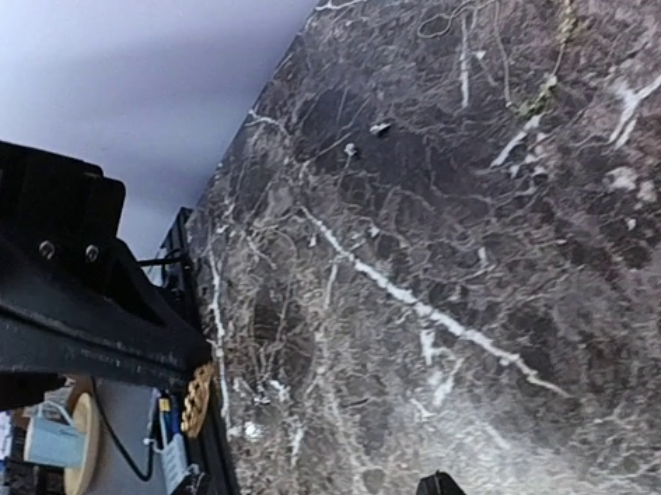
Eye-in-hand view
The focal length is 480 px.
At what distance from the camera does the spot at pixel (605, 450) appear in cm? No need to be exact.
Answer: That's 16 cm.
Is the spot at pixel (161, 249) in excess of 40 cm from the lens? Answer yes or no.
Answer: yes
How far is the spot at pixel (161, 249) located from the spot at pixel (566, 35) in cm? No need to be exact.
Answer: About 65 cm.
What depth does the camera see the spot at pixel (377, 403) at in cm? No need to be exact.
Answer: It's 26 cm away.
